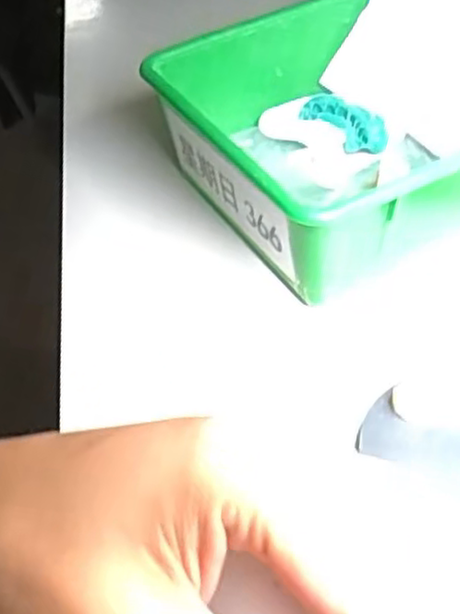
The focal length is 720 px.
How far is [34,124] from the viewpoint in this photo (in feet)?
4.066

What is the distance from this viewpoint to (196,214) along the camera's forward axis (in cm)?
37.5

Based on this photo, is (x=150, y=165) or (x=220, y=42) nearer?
(x=220, y=42)

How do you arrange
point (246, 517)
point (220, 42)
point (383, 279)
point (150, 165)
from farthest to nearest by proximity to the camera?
point (150, 165) > point (220, 42) > point (383, 279) > point (246, 517)

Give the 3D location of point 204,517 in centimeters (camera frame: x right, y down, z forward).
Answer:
(-0.5, 4.5, 15.5)

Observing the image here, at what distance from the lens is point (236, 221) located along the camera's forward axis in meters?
0.342

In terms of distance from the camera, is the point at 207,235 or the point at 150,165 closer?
the point at 207,235

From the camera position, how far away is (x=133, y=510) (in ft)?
0.528

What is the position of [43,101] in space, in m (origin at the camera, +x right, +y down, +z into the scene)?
(-0.332, -0.367, 1.275)

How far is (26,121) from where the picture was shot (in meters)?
1.240

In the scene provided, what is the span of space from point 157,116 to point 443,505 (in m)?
0.270

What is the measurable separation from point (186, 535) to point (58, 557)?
0.096 feet

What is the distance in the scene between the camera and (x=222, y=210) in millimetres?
349

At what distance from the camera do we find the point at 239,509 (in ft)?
0.499

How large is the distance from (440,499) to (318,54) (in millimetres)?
248

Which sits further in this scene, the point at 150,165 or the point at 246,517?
the point at 150,165

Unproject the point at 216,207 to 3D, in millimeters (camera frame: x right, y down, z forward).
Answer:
(-7, -50, 359)

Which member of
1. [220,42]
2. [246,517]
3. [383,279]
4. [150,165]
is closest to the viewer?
[246,517]

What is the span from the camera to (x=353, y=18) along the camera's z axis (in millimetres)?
388

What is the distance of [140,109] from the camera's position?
1.398 ft

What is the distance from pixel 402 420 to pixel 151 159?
219 millimetres

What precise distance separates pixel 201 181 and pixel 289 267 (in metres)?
0.077

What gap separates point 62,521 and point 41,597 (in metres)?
0.017
